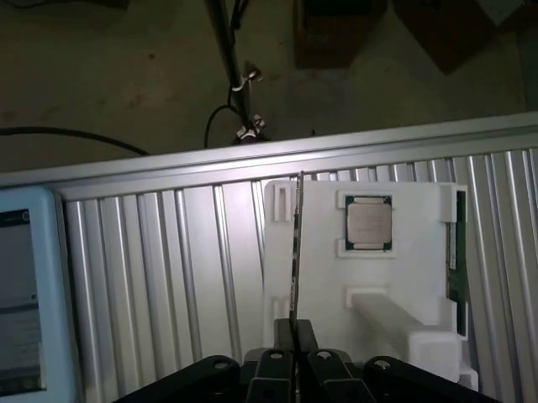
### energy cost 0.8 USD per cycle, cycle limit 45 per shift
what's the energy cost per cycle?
0.8 USD

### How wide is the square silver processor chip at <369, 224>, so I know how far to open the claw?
Roughly 0.044 m

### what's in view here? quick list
white holder, square chip, green board stick, ribbed metal table, blue-framed screen, black gripper, cables

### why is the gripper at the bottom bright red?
It isn't red, it's black.

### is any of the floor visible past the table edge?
yes, at the top

